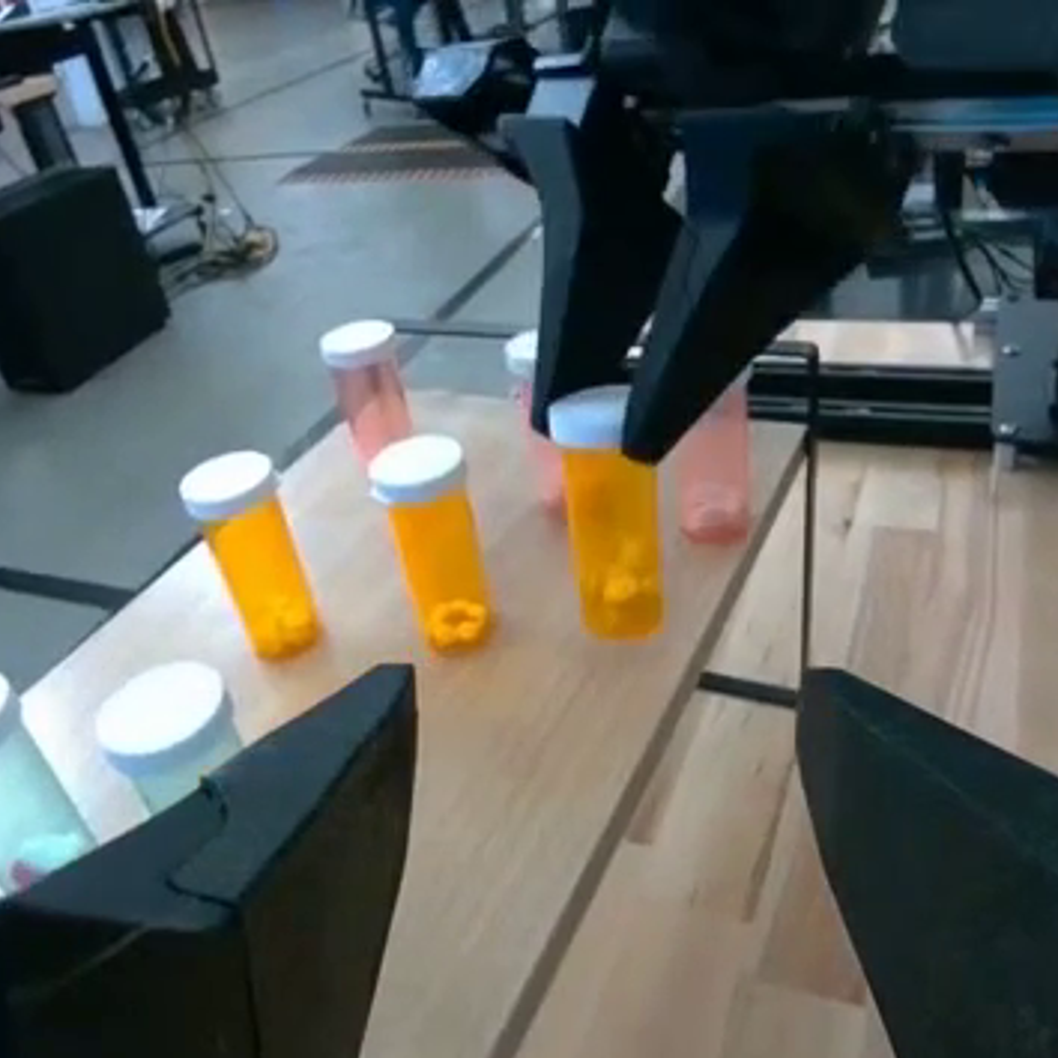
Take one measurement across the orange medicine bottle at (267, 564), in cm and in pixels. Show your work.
Actual span ≈ 6.4 cm
Edges: (216, 457), (306, 646)
Span in the image = √((306 − 216)² + (646 − 457)²) = 209 px
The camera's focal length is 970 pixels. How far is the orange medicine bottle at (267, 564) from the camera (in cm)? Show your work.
Distance = focal length × actual span ÷ span in the image = 970 × 6.4 ÷ 209 = 29.7 cm
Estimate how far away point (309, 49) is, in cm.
595.1
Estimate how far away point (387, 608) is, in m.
0.316
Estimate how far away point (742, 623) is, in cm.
50.0
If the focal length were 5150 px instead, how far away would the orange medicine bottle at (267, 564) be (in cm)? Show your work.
Distance = focal length × actual span ÷ span in the image = 5150 × 6.4 ÷ 209 = 157.7 cm
